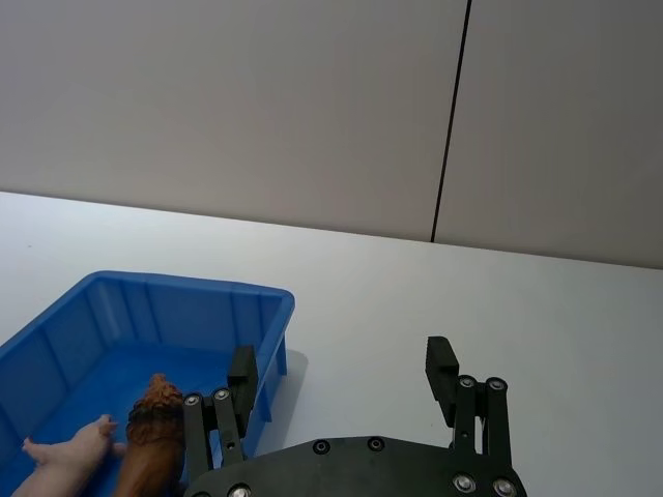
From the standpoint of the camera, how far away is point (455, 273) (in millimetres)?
477

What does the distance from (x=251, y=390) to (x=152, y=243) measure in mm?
417

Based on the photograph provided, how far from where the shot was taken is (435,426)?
0.304 metres

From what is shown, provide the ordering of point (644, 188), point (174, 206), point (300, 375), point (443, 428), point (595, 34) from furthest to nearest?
point (174, 206) > point (644, 188) > point (595, 34) > point (300, 375) > point (443, 428)

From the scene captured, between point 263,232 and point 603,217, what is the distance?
0.417 metres

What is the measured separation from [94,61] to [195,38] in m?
0.142

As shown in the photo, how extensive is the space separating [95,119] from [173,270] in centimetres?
26.1

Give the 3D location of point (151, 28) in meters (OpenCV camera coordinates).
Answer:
(-0.217, -0.268, 0.491)

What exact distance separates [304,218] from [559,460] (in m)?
0.397

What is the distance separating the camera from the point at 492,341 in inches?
15.06

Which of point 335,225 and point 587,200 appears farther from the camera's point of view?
point 335,225

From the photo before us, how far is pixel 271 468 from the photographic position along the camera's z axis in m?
0.111

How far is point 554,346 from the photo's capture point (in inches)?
14.86

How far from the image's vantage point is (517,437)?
0.974 feet

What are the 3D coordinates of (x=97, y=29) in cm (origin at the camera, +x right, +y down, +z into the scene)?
(-28.7, -27.1, 49.8)

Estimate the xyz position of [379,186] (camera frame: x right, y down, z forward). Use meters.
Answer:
(0.063, -0.080, 0.523)

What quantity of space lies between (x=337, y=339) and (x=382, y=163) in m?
0.236

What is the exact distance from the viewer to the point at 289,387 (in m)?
0.333

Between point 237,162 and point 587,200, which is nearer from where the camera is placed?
point 587,200

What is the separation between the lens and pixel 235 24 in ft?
1.544

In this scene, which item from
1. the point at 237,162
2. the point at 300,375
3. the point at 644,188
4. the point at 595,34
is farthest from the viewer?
the point at 237,162

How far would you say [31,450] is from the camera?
0.803 feet

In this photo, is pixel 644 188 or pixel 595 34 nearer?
pixel 595 34
